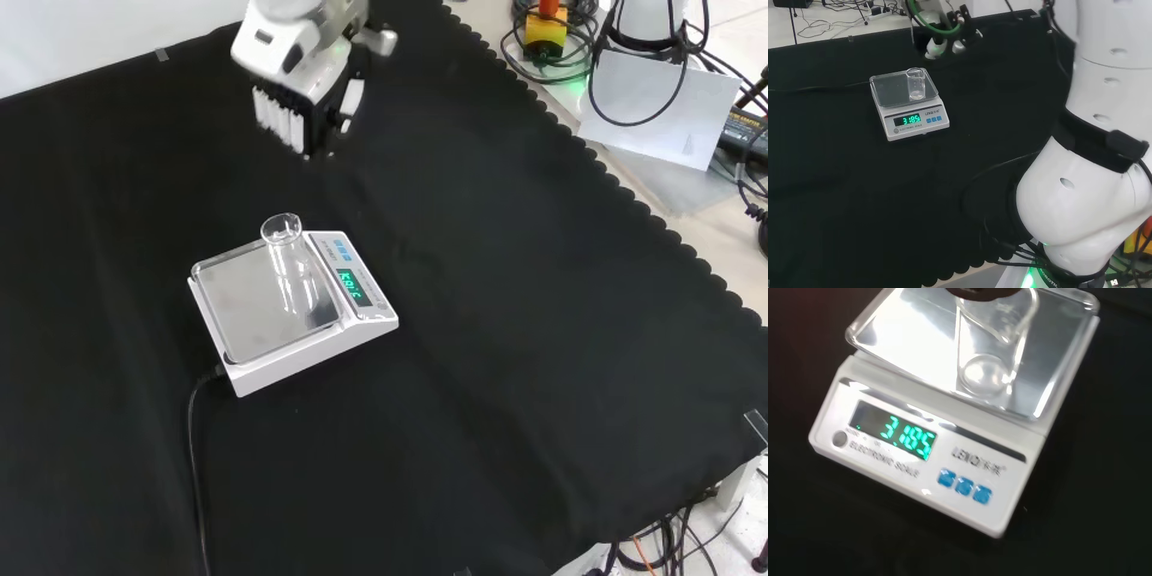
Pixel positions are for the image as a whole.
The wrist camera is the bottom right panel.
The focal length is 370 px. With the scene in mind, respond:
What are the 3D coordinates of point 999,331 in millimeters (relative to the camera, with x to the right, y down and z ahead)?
(35, -93, 338)

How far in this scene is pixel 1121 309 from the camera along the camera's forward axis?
1.503 ft

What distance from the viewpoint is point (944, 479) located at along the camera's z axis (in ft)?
0.996

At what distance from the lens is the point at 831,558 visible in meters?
0.297

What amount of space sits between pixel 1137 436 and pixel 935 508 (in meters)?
0.214

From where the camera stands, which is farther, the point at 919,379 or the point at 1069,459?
the point at 1069,459

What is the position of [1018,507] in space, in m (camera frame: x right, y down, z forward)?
(0.050, 0.067, 0.326)

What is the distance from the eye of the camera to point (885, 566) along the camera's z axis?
0.297 meters

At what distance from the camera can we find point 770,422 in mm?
354

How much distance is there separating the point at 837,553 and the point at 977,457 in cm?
13.8

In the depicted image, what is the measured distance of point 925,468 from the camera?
307mm

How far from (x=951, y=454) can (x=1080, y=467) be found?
130 millimetres

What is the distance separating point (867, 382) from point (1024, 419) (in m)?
0.140

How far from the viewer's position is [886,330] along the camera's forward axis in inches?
13.00

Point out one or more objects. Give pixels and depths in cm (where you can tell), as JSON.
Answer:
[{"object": "balance", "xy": [924, 469], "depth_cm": 30.7}, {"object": "beaker", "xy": [993, 355]}]

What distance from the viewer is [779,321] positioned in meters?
0.416

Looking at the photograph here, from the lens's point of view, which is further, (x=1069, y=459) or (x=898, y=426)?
(x=1069, y=459)
